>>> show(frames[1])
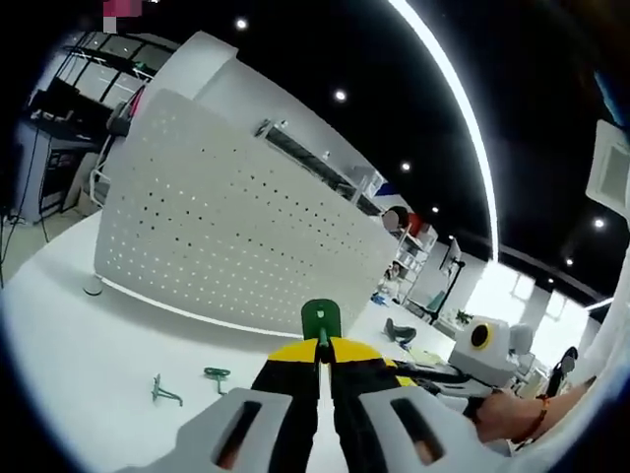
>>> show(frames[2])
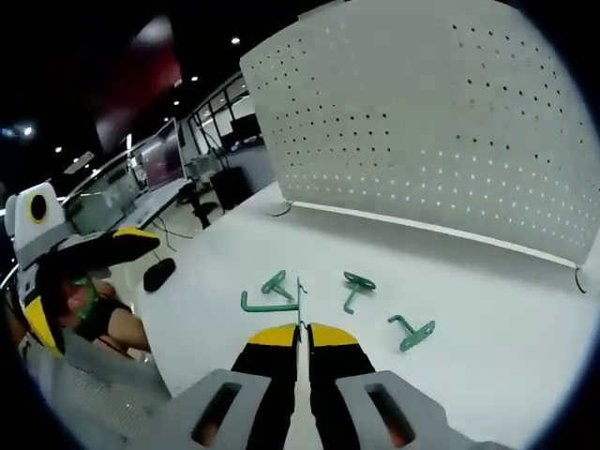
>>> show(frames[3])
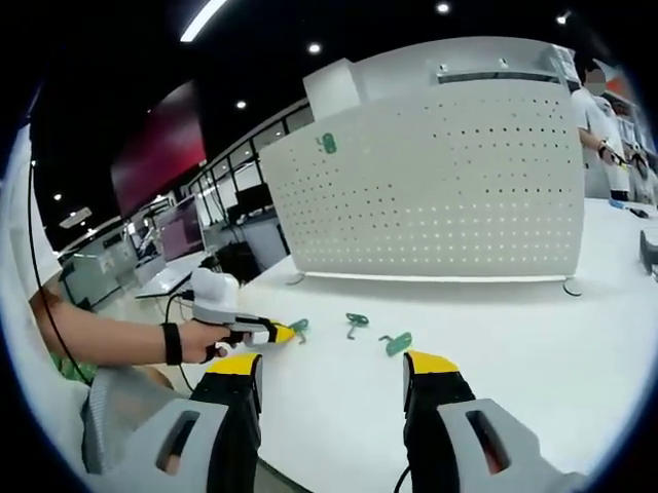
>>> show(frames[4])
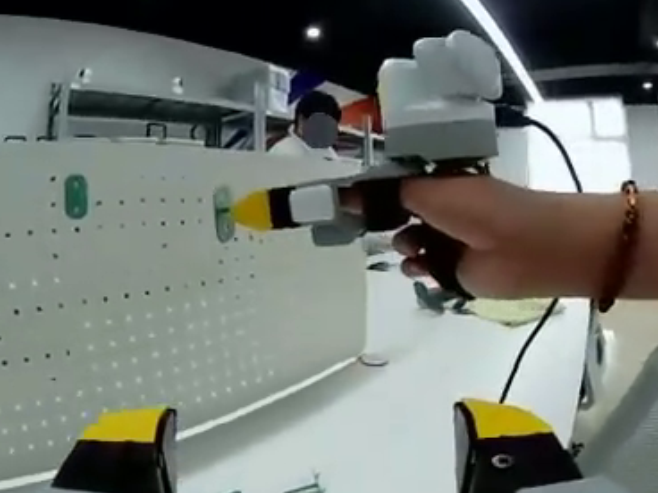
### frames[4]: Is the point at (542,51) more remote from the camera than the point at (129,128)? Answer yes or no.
yes

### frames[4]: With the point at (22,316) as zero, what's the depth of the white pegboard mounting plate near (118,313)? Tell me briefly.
By about 8.5 centimeters.

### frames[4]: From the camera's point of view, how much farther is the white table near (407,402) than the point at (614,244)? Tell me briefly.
Estimated 39.1 centimeters.

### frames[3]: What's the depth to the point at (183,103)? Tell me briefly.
46.5 centimeters, roughly.

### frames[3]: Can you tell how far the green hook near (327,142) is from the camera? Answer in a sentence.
The depth is 40.6 centimeters.

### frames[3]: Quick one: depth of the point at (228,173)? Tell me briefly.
Somewhere near 479.8 centimeters.

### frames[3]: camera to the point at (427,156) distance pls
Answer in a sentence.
Its depth is about 32.1 centimeters.

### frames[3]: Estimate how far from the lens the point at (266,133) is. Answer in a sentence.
I'd say 389.5 centimeters.

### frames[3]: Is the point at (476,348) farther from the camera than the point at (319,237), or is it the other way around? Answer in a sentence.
The point at (319,237) is further.

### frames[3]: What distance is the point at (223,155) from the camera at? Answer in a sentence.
It's about 465.6 centimeters away.

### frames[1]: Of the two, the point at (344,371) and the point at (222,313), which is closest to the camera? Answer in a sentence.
The point at (344,371) is nearer.

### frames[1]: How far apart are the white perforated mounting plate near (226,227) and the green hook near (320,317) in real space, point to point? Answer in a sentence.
It's about 28.9 centimeters.

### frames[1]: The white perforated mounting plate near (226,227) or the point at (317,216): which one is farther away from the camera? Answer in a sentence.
The farther one is the point at (317,216).

